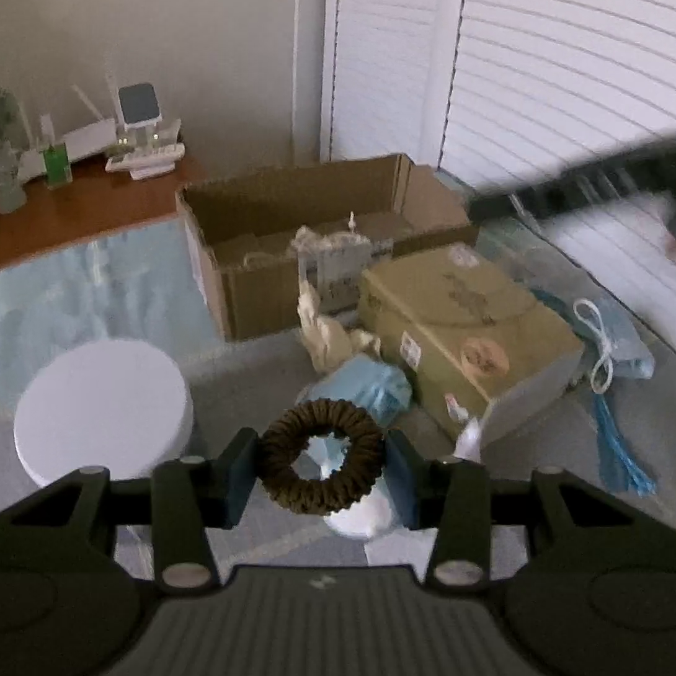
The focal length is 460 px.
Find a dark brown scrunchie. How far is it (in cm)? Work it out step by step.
Pixel: (315, 418)
Opposite edges: (268, 493), (373, 420)
Size in the image = √((373 - 268)² + (493 - 420)²) = 128 px
True size ≈ 3.9 cm
Depth = focal length · true size / size in the image = 460 · 3.9 / 128 = 14.0 cm
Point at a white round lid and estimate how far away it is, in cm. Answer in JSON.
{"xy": [111, 404], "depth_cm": 21.0}
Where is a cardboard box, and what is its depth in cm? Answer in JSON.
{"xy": [477, 348], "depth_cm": 25.6}
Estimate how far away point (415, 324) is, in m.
0.275
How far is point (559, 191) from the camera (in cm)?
15.5
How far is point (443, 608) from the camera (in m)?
0.052
